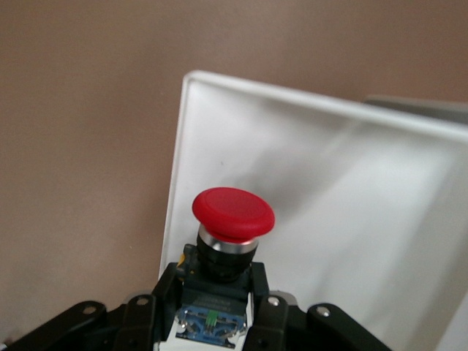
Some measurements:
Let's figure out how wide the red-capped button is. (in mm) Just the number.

37

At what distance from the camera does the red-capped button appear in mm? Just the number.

125

